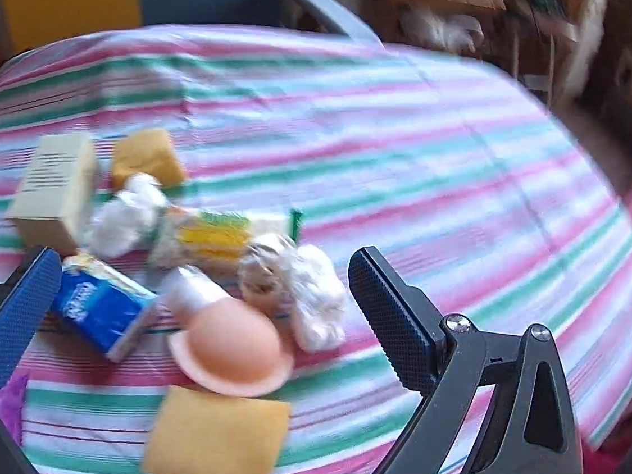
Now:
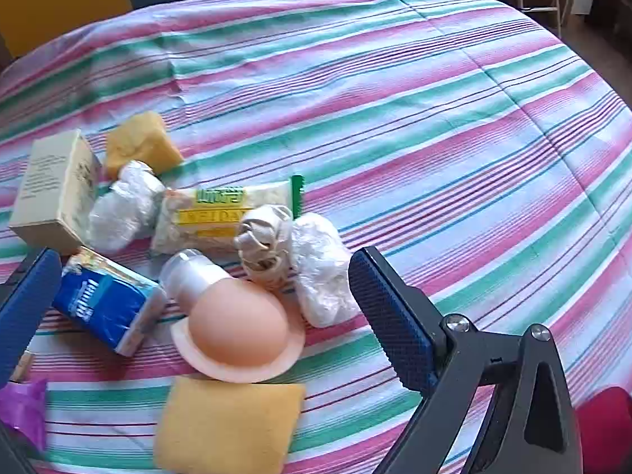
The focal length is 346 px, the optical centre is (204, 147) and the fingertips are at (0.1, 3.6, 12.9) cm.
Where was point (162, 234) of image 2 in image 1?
[163, 247]
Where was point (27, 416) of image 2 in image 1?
[4, 412]
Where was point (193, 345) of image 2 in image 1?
[190, 356]
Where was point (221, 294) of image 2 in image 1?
[220, 311]
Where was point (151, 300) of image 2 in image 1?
[148, 310]
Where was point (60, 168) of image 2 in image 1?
[66, 168]
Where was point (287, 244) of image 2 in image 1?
[287, 271]
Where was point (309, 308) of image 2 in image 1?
[302, 332]
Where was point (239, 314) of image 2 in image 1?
[237, 331]
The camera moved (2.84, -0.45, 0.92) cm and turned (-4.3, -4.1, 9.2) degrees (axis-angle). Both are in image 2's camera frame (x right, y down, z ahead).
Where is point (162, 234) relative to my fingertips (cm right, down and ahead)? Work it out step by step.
Same point in image 1: (163, 247)
Lens distortion: small
Corrected for the turn = (163, 247) rotated by (4.3, 4.1, -9.2) degrees = (202, 222)
Shift in x = 202 - 162 = 40 px
Pixels from centre = 202 - 204 = -2 px
Depth = (focal length * move right - pixels from centre * move ahead) / shift = (346 * 2.84 - (-2) * 0.92) / 40 = (982.64 - (-1.84)) / 40 = 984.48 / 40 = 24.6 cm
Right of the camera ≈ -3.1 cm
Down from the camera ≈ 6.4 cm
From the fingertips = (right, down, depth) - fingertips = (-3.1, 6.4, 24.6) - (0.1, 3.6, 12.9) = (-3.2, 2.8, 11.7) cm
Would closing now pinch that exact spot? no
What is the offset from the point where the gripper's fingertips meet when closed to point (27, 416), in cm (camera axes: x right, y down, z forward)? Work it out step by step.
Same point in image 1: (4, 412)
Lens distortion: too large to triangulate
Depth by eye ≈ 15.1 cm
Right of the camera ≈ -11.5 cm
Down from the camera ≈ 17.6 cm
From the fingertips = (right, down, depth) - fingertips = (-11.5, 17.6, 15.1) - (0.1, 3.6, 12.9) = (-11.6, 14.0, 2.2) cm
Would closing now pinch that exact spot? no
